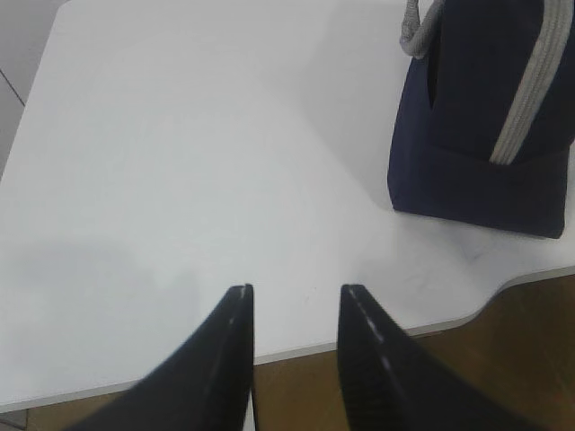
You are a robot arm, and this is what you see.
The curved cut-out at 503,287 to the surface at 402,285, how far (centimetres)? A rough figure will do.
8 cm
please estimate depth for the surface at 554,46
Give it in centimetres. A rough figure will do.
24 cm
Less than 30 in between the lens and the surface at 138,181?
Yes
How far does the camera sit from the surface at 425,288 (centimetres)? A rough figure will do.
36 cm
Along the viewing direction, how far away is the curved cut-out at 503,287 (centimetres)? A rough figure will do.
36 cm
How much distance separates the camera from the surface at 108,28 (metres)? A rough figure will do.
0.66 m
